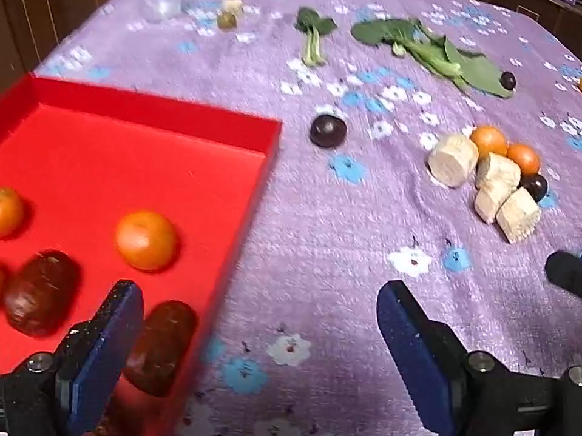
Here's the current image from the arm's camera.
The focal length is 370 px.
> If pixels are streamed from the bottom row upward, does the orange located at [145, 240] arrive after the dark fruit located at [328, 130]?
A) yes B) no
B)
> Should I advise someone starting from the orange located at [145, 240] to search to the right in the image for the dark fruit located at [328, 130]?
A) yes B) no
A)
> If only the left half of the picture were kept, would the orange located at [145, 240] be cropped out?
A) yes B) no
B)
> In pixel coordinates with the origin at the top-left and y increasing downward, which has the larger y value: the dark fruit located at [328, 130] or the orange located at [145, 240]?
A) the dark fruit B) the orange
B)
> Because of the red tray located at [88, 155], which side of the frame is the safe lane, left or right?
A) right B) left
A)
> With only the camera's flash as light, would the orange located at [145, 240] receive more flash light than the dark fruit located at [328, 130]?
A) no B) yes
B)
